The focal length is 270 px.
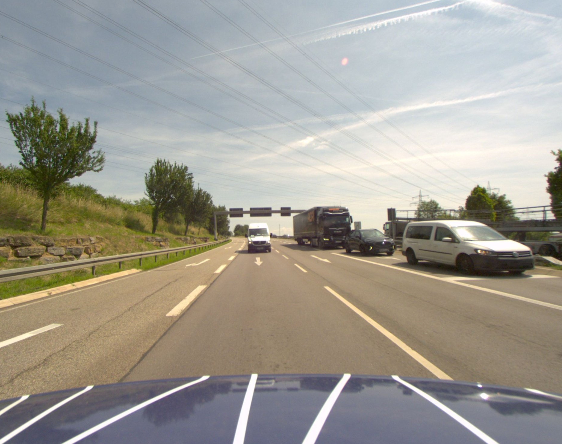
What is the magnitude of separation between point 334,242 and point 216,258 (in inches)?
400

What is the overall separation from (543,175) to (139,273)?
1299 inches

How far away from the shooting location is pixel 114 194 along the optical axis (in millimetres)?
25295

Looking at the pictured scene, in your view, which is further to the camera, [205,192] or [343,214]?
[205,192]

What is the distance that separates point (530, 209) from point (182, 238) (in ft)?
96.7

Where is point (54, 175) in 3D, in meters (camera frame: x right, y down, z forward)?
(-9.77, -2.00, 11.01)

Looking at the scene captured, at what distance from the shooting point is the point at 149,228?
2616 cm

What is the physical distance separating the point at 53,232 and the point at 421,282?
50.6 feet

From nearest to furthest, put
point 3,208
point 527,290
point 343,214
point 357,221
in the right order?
point 527,290
point 3,208
point 343,214
point 357,221

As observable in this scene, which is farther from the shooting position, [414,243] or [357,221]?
[357,221]

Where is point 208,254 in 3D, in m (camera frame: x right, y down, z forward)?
(-6.60, 2.90, 23.87)

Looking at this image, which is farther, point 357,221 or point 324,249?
point 357,221

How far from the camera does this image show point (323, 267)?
12944 millimetres

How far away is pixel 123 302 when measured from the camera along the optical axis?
6.70m

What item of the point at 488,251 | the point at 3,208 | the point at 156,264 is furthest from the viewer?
the point at 156,264

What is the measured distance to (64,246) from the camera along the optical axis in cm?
1114

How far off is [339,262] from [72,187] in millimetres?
20310

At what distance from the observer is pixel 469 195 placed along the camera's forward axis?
3562 centimetres

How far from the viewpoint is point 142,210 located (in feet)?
100

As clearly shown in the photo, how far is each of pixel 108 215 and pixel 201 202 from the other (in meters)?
16.4

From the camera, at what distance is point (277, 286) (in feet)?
28.0

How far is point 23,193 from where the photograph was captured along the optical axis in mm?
12845

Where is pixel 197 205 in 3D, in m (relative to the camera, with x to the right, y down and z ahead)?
(-10.97, -2.13, 34.59)
